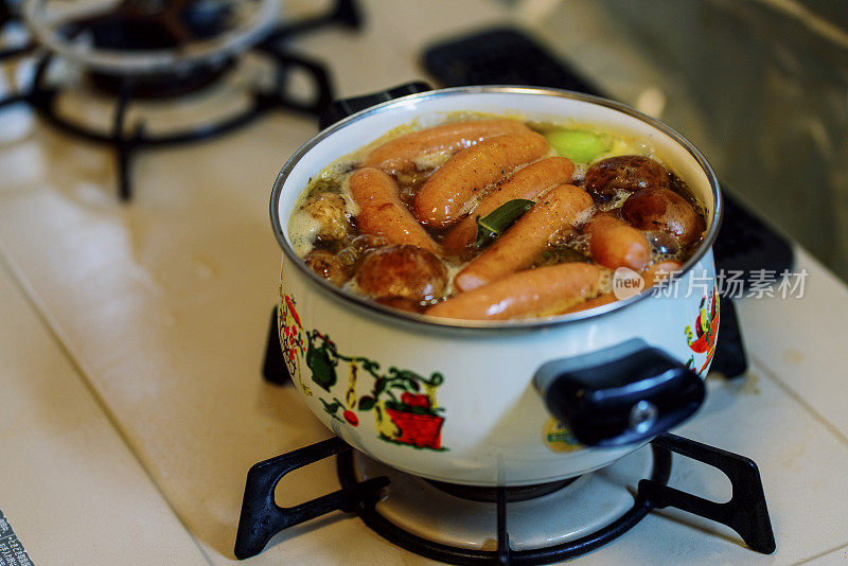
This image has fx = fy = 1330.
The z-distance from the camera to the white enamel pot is 60.4 centimetres.
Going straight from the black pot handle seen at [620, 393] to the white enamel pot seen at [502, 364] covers 5.6 centimetres.
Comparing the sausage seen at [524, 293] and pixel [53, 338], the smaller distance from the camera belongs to the sausage seen at [524, 293].
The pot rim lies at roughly 58.5 centimetres from the camera.
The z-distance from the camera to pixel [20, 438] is 78.3 centimetres.
